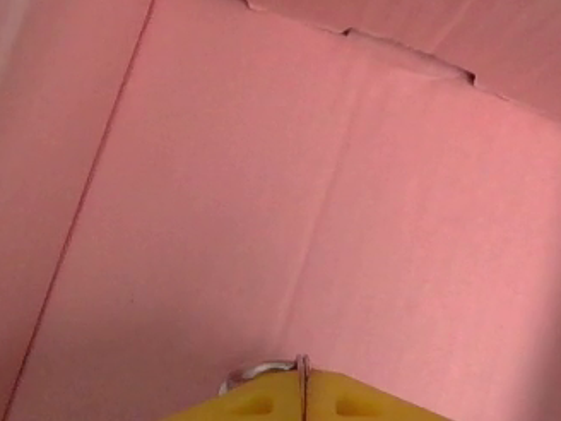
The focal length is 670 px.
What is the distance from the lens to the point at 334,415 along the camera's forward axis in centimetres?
7.8

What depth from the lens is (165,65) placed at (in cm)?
12.3

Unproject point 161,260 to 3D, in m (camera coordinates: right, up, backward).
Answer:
(-0.021, -0.009, -0.123)

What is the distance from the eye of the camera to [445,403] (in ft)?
0.416

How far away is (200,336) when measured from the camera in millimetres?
124

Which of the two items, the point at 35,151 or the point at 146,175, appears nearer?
the point at 35,151

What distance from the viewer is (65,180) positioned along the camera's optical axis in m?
0.114

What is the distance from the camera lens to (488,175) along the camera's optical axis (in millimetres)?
127

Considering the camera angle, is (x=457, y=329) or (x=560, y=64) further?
(x=457, y=329)

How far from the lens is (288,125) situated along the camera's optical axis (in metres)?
0.124

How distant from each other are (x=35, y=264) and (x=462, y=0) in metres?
0.080

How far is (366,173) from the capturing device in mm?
125

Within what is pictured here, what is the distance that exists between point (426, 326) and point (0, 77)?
84mm

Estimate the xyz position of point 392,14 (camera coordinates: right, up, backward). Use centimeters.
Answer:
(1.9, 3.3, -11.0)

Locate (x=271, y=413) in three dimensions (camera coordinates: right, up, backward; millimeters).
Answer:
(-1, -23, -80)

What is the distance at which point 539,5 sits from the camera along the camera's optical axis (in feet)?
0.302

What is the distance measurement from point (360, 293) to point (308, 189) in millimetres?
21

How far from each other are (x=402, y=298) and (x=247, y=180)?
3.6 cm

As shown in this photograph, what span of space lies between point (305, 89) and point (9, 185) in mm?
55

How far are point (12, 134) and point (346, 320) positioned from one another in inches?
2.62
